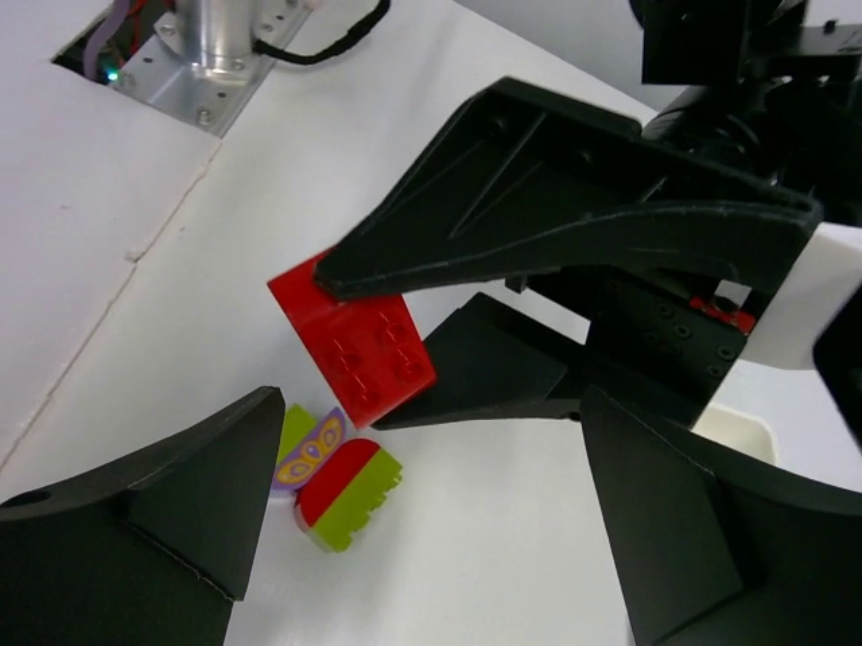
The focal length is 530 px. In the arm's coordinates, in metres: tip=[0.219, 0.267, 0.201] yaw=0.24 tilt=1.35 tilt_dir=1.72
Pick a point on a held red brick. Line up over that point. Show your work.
Held red brick: pixel (353, 353)
Going straight down, the gripper lands at: (313, 507)
Gap right in the picture ~ -0.022 m, ignoring height (the point only appears right of the landing spot because of the viewpoint)
Gap up in the picture ~ 0.014 m
Picture right, in the arm's axes = (cos(yaw), sin(yaw)) = (cos(0.24), sin(0.24)) = (0.971, 0.238)
Picture up, in the arm's axes = (-sin(yaw), cos(yaw)) = (-0.238, 0.971)
Move = gap right * picture right + gap up * picture up = -0.022 * (0.971, 0.238) + 0.014 * (-0.238, 0.971) = (-0.025, 0.008) m
Target = tip + move = (0.219, 0.267) + (-0.025, 0.008) = (0.194, 0.275) m
Distance to move = sqrt((-0.025)**2 + 0.008**2) = 0.026 m
Lined up to begin with (within 0.02 m)? 0.026 >= 0.02, so no
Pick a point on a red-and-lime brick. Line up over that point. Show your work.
Red-and-lime brick: pixel (348, 491)
Going straight down, the gripper lands at: (313, 507)
Gap right in the picture ~ 0.019 m
Gap up in the picture ~ 0.010 m
Picture right, in the arm's axes = (cos(yaw), sin(yaw)) = (cos(0.24), sin(0.24)) = (0.971, 0.238)
Picture up, in the arm's axes = (-sin(yaw), cos(yaw)) = (-0.238, 0.971)
Move = gap right * picture right + gap up * picture up = 0.019 * (0.971, 0.238) + 0.010 * (-0.238, 0.971) = (0.016, 0.014) m
Target = tip + move = (0.219, 0.267) + (0.016, 0.014) = (0.235, 0.281) m
Distance to move = sqrt(0.016**2 + 0.014**2) = 0.021 m
Lined up to begin with (within 0.02 m)? 0.021 >= 0.02, so no
